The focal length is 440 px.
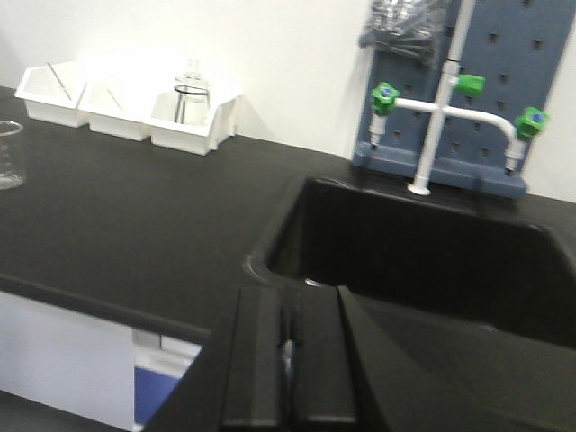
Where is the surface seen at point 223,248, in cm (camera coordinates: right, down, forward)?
(-9.7, 7.0, 66.9)

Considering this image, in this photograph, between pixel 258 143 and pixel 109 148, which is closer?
pixel 109 148

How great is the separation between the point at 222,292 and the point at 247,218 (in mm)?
212

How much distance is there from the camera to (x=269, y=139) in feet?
3.903

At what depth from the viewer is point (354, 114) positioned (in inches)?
44.06

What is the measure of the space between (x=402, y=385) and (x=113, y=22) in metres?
1.285

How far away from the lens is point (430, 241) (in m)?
0.953

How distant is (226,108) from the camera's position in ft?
3.557

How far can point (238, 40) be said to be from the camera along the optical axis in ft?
3.653

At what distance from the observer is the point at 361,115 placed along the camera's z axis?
3.578ft

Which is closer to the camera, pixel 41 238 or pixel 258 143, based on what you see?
pixel 41 238

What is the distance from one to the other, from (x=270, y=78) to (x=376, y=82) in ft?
0.880

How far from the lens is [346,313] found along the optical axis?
0.108 meters

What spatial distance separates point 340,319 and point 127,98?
118.4 centimetres

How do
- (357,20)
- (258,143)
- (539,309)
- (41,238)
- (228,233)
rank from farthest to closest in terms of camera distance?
(258,143) → (357,20) → (539,309) → (228,233) → (41,238)

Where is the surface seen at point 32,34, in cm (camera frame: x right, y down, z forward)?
(-69.7, -46.1, 122.0)

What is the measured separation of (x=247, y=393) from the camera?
3.08 inches

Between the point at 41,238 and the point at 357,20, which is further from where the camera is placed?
the point at 357,20

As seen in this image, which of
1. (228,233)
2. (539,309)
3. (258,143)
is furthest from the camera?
(258,143)

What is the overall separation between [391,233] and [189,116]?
1.786 ft

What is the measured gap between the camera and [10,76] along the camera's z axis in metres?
1.281

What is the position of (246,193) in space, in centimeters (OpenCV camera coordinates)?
(-8.1, -1.7, 85.9)

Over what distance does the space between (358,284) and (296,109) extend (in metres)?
0.469
